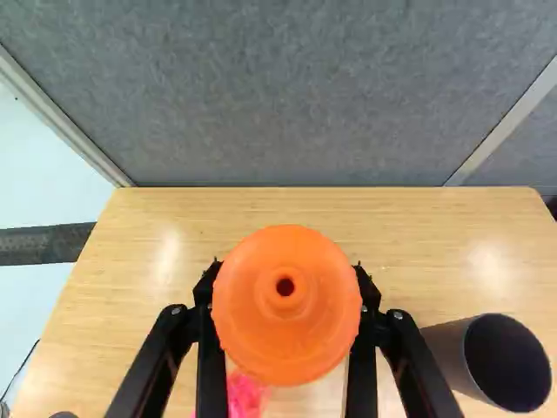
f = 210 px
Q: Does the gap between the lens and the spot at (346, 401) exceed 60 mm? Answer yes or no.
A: Yes
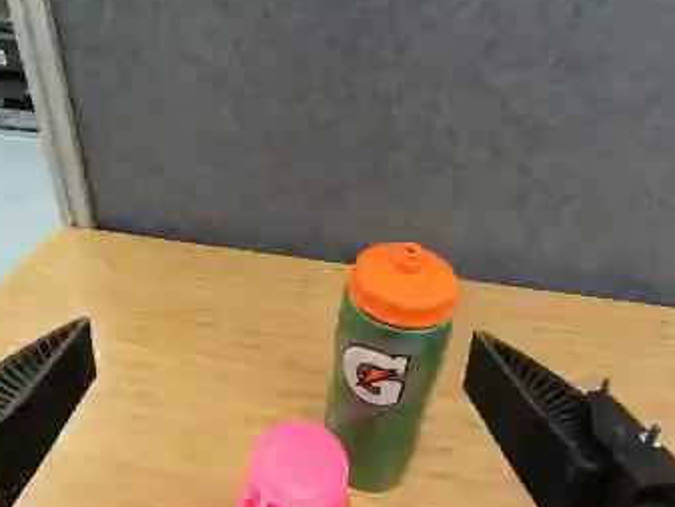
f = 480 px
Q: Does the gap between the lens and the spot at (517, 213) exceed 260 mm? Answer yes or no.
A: Yes
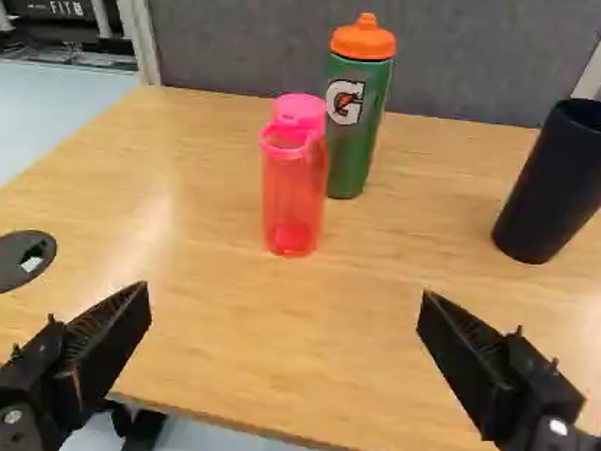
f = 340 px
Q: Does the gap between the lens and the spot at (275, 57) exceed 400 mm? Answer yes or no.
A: Yes
